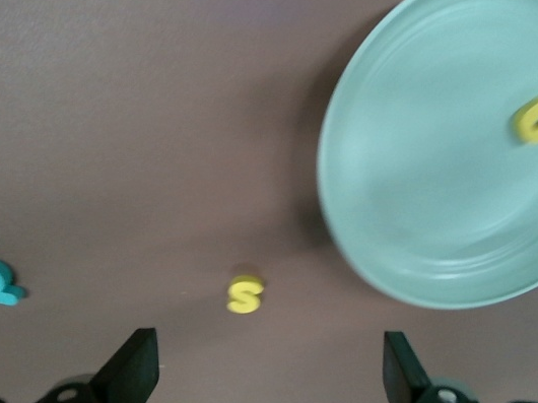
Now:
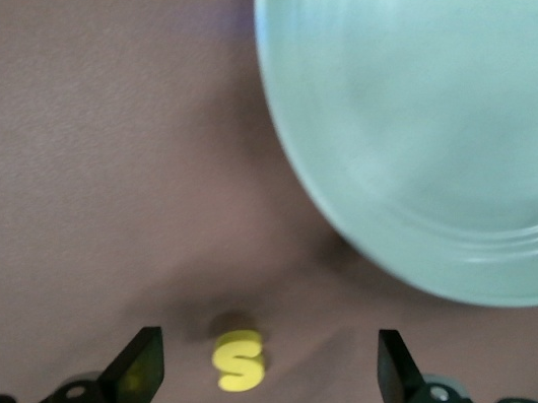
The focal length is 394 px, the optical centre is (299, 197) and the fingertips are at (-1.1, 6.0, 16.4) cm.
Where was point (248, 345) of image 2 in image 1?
[253, 286]
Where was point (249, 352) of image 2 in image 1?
[253, 290]
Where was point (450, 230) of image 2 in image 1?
[395, 250]
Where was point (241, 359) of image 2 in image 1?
[246, 294]
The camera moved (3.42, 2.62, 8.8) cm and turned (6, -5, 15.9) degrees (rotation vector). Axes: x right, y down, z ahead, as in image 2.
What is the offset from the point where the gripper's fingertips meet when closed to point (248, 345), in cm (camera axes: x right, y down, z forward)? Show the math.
In image 1: (253, 286)
Lens distortion: small
Without the rotation = (253, 286) rotated by (-6, 5, -15.9) degrees = (319, 334)
Shift in x = 319 − 248 = 71 px
Pixels from centre = 319 − 299 = 20 px
Depth = (focal length × move right − pixels from centre × move ahead) ÷ shift = (394 × 3.42 − 20 × 8.8) ÷ 71 = (1347.48 − 176) ÷ 71 = 1171.48 ÷ 71 = 16.5 cm
Right of the camera = (x − centre x) × depth ÷ focal length = (248 − 299) × 16.5 ÷ 394 = -2.1 cm
Down from the camera = (y − centre y) × depth ÷ focal length = (345 − 197) × 16.5 ÷ 394 = 6.2 cm
From the fingertips = (right, down, depth) − fingertips = (-2.1, 6.2, 16.5) − (-1.1, 6.0, 16.4) = (-1.0, 0.2, 0.1) cm
Between the fingers? yes
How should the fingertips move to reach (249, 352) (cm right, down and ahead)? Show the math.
In image 1: (253, 290)
Lens distortion: small
Without the rotation = (253, 290) rotated by (-6, 5, -15.9) degrees = (320, 339)
Shift in x = 320 − 249 = 71 px
Pixels from centre = 320 − 299 = 21 px
Depth = (focal length × move right − pixels from centre × move ahead) ÷ shift = (394 × 3.42 − 21 × 8.8) ÷ 71 = (1347.48 − 184.8) ÷ 71 = 1162.68 ÷ 71 = 16.4 cm
Right of the camera = (x − centre x) × depth ÷ focal length = (249 − 299) × 16.4 ÷ 394 = -2.1 cm
Down from the camera = (y − centre y) × depth ÷ focal length = (352 − 197) × 16.4 ÷ 394 = 6.5 cm
From the fingertips = (right, down, depth) − fingertips = (-2.1, 6.5, 16.4) − (-1.1, 6.0, 16.4) = (-1.0, 0.5, 0.0) cm
Between the fingers? yes
